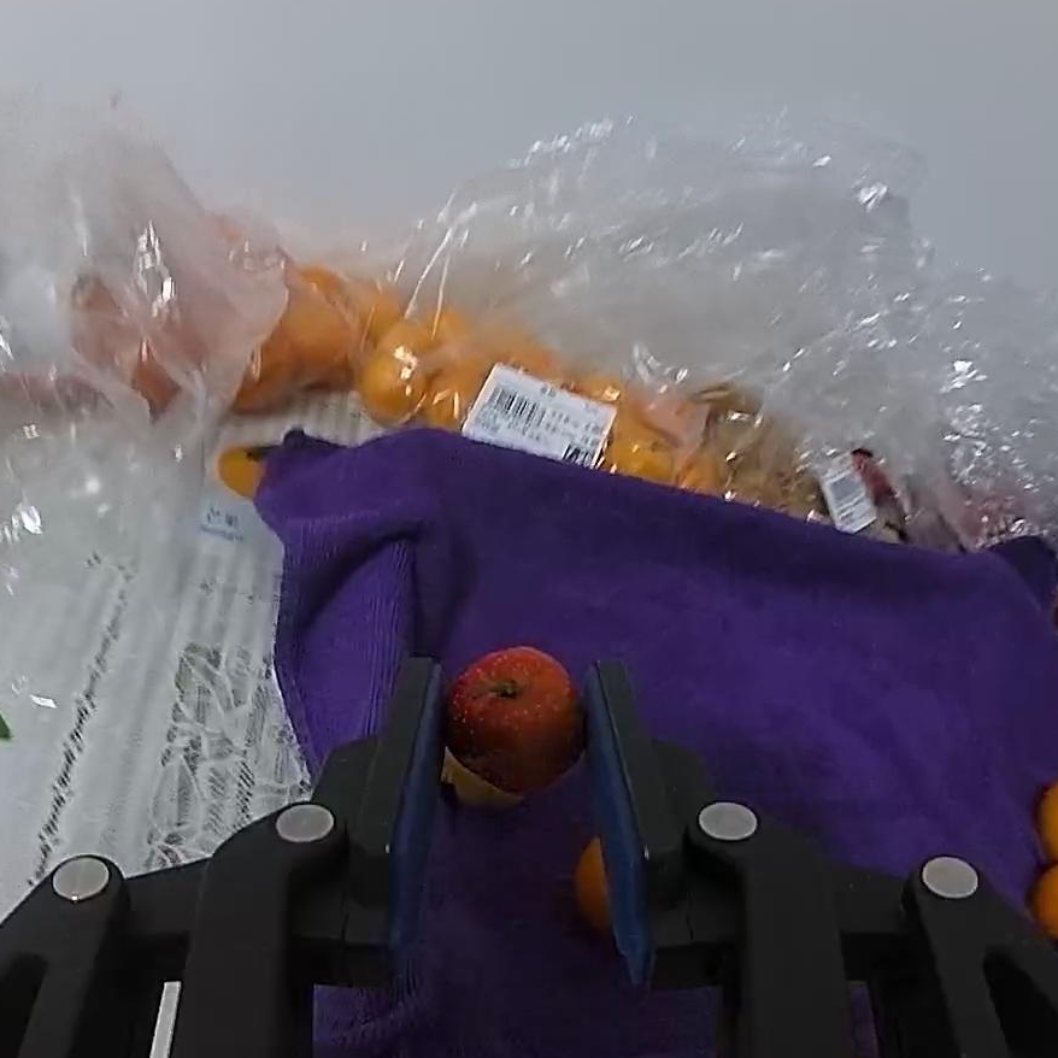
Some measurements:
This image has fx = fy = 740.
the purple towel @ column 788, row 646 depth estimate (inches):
11.0
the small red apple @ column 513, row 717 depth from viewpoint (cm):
11.1
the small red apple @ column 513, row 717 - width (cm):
2.3
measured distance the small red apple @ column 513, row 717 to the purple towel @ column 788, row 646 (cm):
20.4
